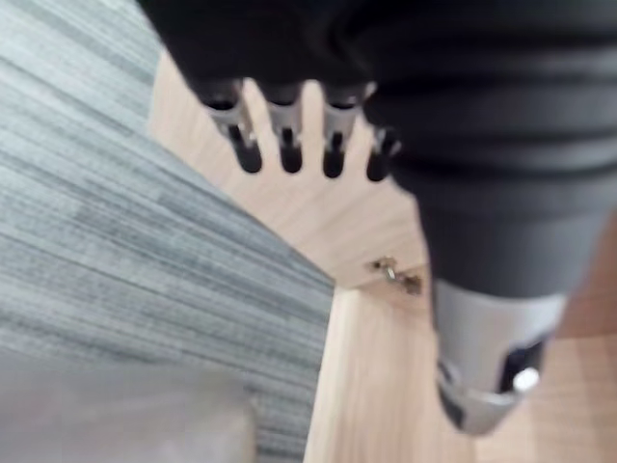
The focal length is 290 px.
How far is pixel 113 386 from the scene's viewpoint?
0.646 ft

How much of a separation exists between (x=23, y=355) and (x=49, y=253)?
0.390 ft

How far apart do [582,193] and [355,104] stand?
80 mm

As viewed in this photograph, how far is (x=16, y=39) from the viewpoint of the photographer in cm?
41.9

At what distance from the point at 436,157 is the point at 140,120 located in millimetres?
566

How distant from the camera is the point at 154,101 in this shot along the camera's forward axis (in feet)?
1.24

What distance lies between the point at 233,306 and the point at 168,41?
43.8 centimetres

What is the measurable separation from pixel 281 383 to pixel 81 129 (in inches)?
19.16

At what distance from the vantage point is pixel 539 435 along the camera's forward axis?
487 mm

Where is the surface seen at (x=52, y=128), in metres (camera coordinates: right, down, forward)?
(-0.369, -0.149, 0.407)

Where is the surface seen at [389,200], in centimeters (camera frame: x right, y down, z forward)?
(8.8, -4.4, 35.3)

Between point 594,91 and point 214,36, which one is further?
point 214,36

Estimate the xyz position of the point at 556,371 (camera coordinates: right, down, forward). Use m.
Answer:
(0.422, 0.239, 0.511)

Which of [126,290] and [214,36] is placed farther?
[126,290]

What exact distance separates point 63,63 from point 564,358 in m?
0.96

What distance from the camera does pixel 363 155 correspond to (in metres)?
0.32

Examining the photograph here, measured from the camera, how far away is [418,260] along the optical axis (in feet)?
1.37

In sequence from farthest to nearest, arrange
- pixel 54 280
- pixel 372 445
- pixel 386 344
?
1. pixel 386 344
2. pixel 372 445
3. pixel 54 280

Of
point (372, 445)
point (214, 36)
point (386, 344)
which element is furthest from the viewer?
point (386, 344)

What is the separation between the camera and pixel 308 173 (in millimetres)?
368

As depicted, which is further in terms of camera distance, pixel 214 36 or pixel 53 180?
pixel 53 180

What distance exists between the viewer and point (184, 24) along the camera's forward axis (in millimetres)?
60

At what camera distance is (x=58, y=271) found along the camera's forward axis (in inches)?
14.06
